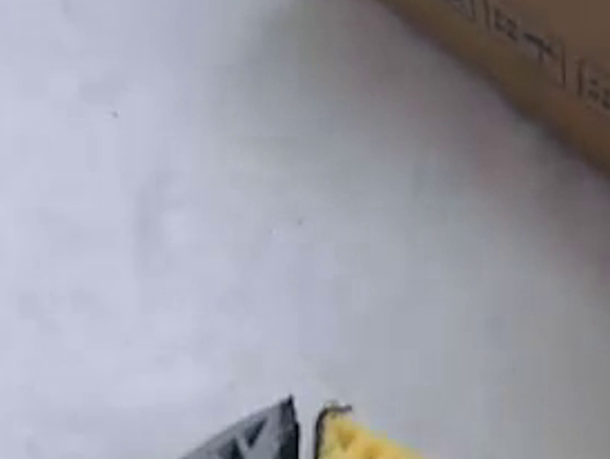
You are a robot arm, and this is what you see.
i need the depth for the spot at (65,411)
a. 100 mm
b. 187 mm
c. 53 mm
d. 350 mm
b

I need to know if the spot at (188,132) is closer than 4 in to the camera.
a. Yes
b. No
b

